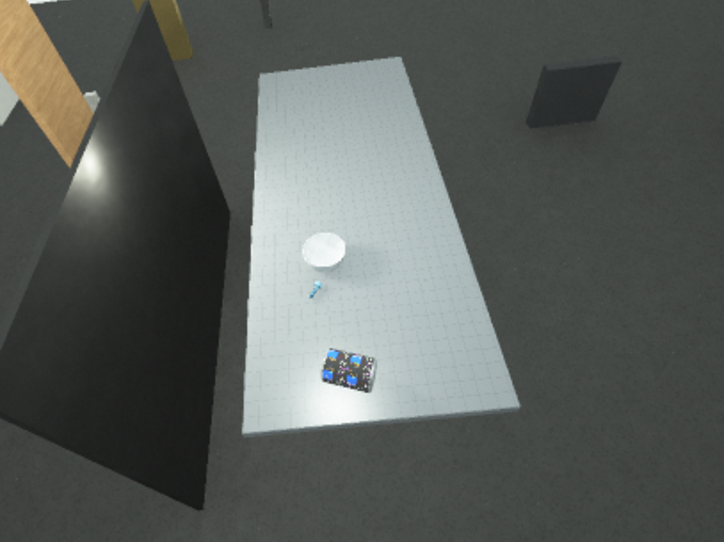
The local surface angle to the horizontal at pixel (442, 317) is 0°.
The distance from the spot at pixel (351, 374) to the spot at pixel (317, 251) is 15.5 inches.
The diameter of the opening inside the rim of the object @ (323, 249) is 4.4 inches.
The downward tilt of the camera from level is 55°.
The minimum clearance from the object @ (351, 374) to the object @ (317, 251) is 8.8 inches.
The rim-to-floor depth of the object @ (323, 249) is 1.8 inches.
